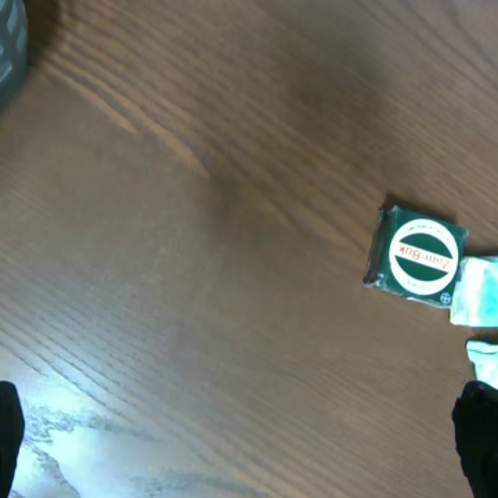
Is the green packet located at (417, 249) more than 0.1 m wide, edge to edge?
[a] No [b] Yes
a
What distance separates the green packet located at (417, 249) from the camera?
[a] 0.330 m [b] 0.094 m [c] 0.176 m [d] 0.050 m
a
